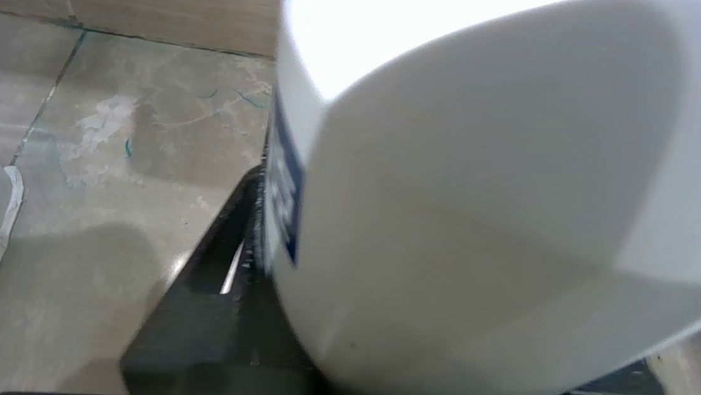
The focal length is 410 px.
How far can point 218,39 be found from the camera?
13.78 inches

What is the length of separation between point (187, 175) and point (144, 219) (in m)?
0.044

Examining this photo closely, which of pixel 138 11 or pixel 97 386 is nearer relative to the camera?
pixel 97 386

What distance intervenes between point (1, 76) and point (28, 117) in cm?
4.8

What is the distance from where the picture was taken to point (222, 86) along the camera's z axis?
34.2cm

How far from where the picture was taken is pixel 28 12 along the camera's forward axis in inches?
12.88

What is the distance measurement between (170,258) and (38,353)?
3.36 inches

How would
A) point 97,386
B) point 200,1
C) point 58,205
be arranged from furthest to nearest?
point 200,1 → point 58,205 → point 97,386

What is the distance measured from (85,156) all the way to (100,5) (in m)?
0.137

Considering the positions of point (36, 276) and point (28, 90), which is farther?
point (28, 90)

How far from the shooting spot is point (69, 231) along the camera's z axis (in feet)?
0.821

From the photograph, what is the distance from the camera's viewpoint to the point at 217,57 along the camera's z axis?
0.357 metres

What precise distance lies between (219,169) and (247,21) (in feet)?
0.434

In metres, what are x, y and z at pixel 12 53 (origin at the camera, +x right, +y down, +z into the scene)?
(-0.271, -0.115, 0.309)

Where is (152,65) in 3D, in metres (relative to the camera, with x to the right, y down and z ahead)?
(-0.170, -0.112, 0.336)

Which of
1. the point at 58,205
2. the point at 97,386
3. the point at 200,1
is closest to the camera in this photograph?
the point at 97,386

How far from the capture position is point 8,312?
8.64 inches

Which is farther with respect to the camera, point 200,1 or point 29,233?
point 200,1

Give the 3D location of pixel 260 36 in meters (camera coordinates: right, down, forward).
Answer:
(-0.079, -0.140, 0.347)

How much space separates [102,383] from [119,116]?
0.193 meters

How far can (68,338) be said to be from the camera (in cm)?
22.0

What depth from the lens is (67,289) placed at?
23.3 cm

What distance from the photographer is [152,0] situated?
318 millimetres
